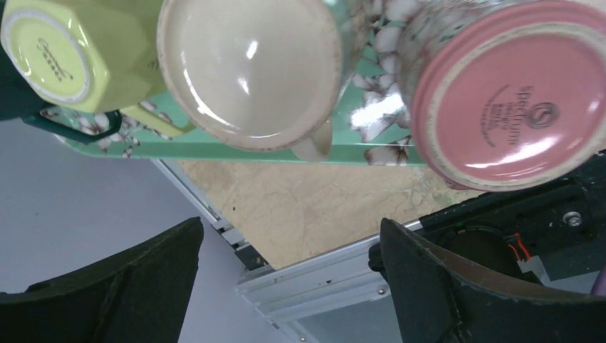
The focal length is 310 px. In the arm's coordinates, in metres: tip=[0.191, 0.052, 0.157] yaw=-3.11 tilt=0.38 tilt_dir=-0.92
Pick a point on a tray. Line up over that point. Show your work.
Tray: pixel (371, 133)
Where the gripper would land: (333, 120)
Offset right in the image ≈ 0.034 m
Offset up in the image ≈ -0.009 m
Image right, in the arm's axes = (cos(yaw), sin(yaw)) = (cos(-3.11), sin(-3.11)) = (-1.000, -0.032)
Image up, in the arm's axes = (-sin(yaw), cos(yaw)) = (0.032, -1.000)
Move = offset right × image right + offset up × image up = 0.034 × (-1.000, -0.032) + (-0.009) × (0.032, -1.000) = (-0.034, 0.008) m
Goal = tip + move = (0.191, 0.052) + (-0.034, 0.008) = (0.157, 0.060) m
Distance to move = √((-0.034)² + 0.008²) = 0.035 m
Lined up before the move (within 0.02 m)? 0.035 ≥ 0.02, so no
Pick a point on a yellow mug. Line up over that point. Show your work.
Yellow mug: pixel (78, 44)
Where the gripper would land: (333, 120)
Offset right in the image ≈ -0.118 m
Offset up in the image ≈ 0.073 m
Image right, in the arm's axes = (cos(yaw), sin(yaw)) = (cos(-3.11), sin(-3.11)) = (-1.000, -0.032)
Image up, in the arm's axes = (-sin(yaw), cos(yaw)) = (0.032, -1.000)
Move = offset right × image right + offset up × image up = -0.118 × (-1.000, -0.032) + 0.073 × (0.032, -1.000) = (0.120, -0.069) m
Goal = tip + move = (0.191, 0.052) + (0.120, -0.069) = (0.311, -0.017) m
Distance to move = √(0.120² + (-0.069)²) = 0.138 m
Lined up before the move (within 0.02 m)? 0.138 ≥ 0.02, so no
